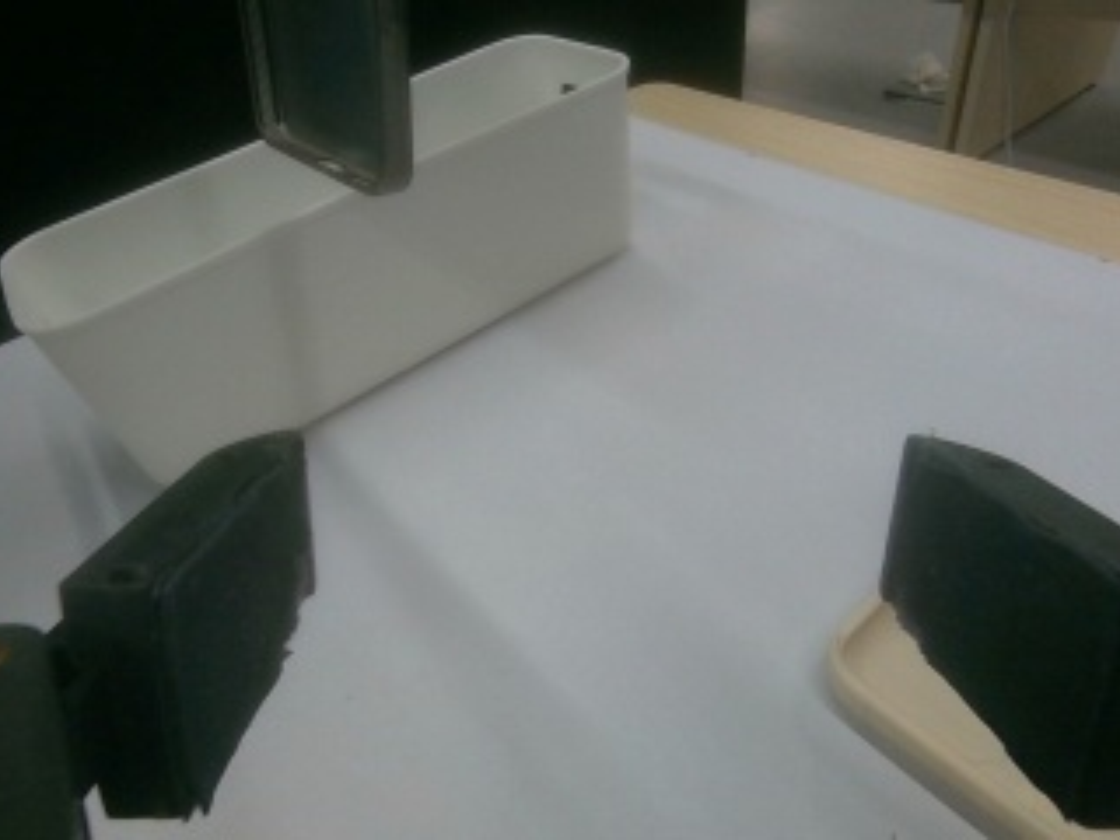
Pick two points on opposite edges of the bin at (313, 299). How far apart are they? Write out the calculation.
Physical size ~ 25.7 cm
Edges: (60, 374), (627, 140)
Size in pixels = sqrt((627 - 60)**2 + (374 - 140)**2) = 613 px
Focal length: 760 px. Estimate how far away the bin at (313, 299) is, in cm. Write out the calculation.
Depth = focal length * physical size / size in pixels = 760 * 25.7 / 613 = 31.9 cm
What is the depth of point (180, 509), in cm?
7.6
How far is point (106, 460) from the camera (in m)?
0.35
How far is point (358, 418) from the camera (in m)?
0.34
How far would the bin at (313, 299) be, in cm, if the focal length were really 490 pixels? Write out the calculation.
Depth = focal length * physical size / size in pixels = 490 * 25.7 / 613 = 20.5 cm
